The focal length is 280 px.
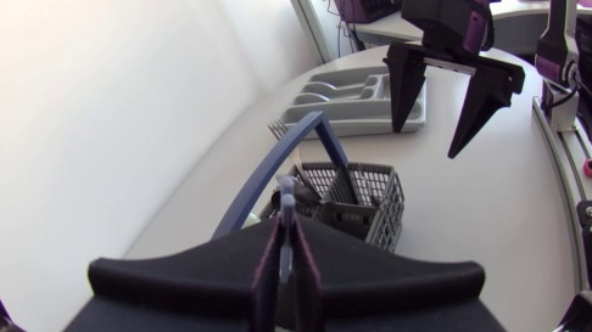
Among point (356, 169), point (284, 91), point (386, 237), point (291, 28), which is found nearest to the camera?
point (386, 237)

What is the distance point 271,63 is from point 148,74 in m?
0.604

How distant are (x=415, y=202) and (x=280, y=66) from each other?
3.232 ft

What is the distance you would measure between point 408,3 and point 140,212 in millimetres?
739

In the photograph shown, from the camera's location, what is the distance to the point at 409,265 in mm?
51

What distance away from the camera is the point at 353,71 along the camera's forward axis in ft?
2.505

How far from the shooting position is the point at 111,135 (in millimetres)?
584

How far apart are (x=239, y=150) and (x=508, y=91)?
0.679 metres

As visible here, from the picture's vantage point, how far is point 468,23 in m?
0.191

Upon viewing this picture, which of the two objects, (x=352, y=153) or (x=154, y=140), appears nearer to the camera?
(x=352, y=153)

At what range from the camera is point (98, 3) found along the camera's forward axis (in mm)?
498

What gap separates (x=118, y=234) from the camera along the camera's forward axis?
1.939ft

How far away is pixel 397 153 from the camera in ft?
1.660

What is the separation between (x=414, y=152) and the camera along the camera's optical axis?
48.8 centimetres

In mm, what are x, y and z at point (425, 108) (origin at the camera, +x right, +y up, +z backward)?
(277, 118, -534)

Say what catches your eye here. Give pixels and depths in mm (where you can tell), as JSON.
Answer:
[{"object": "basket", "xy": [377, 198]}, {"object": "grey organizer", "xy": [352, 103], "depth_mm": 621}]

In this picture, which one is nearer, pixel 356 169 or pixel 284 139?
pixel 284 139

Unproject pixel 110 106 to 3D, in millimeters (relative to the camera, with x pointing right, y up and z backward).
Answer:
(-473, 146, -577)
